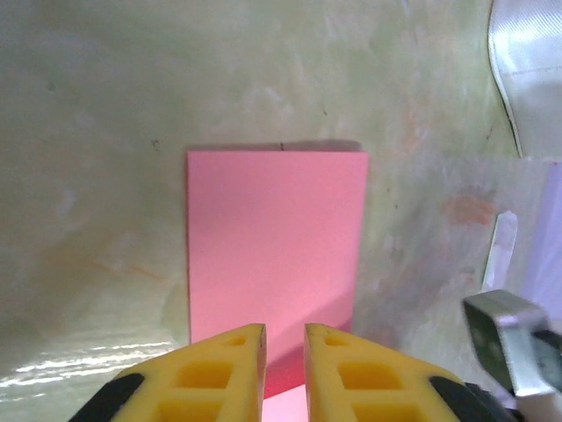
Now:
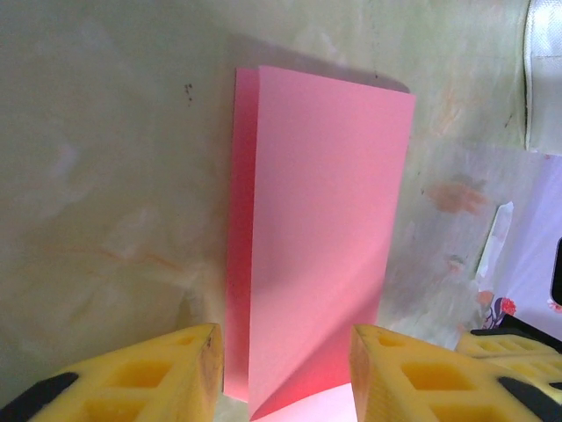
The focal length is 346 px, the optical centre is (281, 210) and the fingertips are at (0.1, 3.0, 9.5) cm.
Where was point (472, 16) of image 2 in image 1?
[421, 50]
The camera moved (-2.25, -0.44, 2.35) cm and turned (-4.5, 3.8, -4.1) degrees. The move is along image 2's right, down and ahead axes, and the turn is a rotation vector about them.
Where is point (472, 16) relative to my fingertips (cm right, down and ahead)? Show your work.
In image 1: (421, 50)
Lens distortion: small
Corrected for the turn = (421, 50) rotated by (4.5, -3.8, 4.1) degrees = (412, 30)
Shift in x = 412 - 472 = -60 px
Pixels from centre = 412 - 281 = 131 px
Depth = (focal length * move right - pixels from centre * move ahead) / shift = (346 * (-2.25) - 131 * 2.35) / (-60) = (-778.5 - 307.85) / (-60) = -1086.35 / (-60) = 18.1 cm
Right of the camera ~ 10.1 cm
Down from the camera ~ -10.3 cm
Offset = (right, down, depth) - fingertips = (10.1, -10.3, 18.1) - (0.1, 3.0, 9.5) = (10.0, -13.3, 8.6) cm
Between the fingers? no
